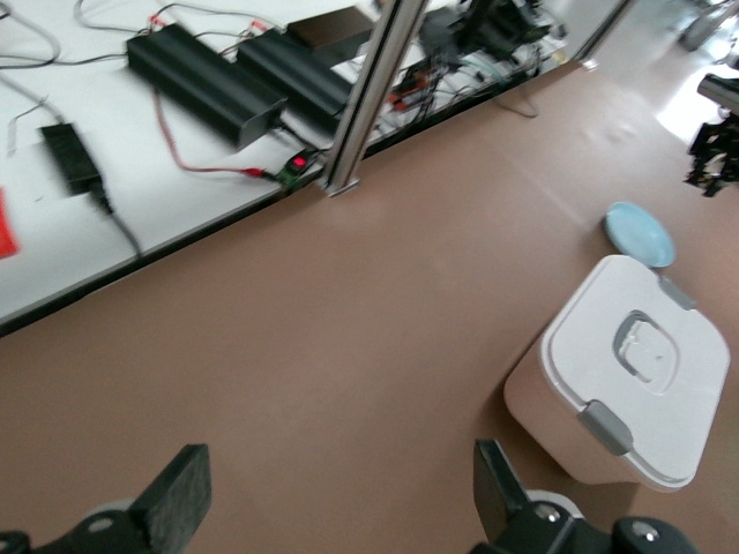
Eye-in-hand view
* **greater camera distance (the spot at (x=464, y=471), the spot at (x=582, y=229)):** the spot at (x=582, y=229)
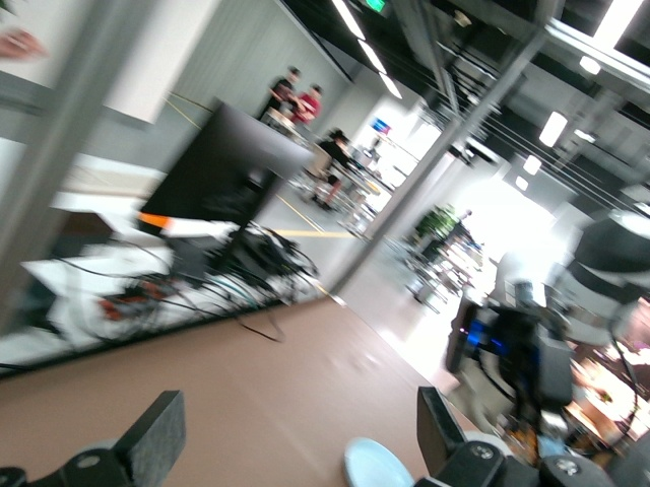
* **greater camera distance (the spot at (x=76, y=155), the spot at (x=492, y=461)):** the spot at (x=76, y=155)
